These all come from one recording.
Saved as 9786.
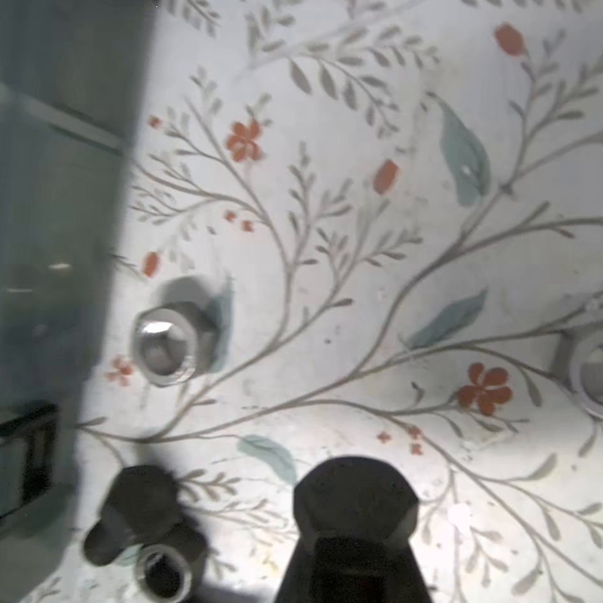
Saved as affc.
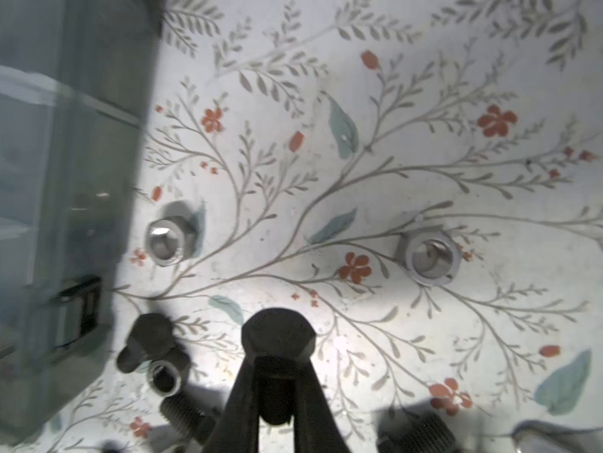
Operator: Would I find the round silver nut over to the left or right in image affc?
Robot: left
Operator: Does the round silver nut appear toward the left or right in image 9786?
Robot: left
